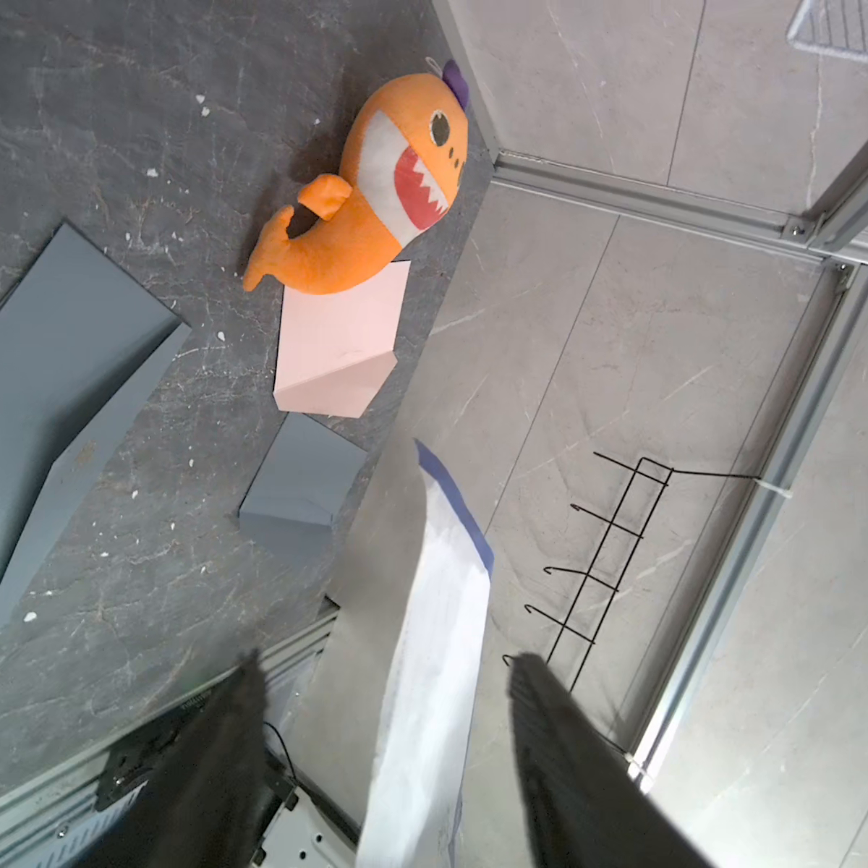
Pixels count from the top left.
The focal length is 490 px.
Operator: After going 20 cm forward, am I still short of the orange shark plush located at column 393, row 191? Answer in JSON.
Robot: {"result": true}
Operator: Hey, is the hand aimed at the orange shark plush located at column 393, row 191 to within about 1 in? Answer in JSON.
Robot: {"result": false}
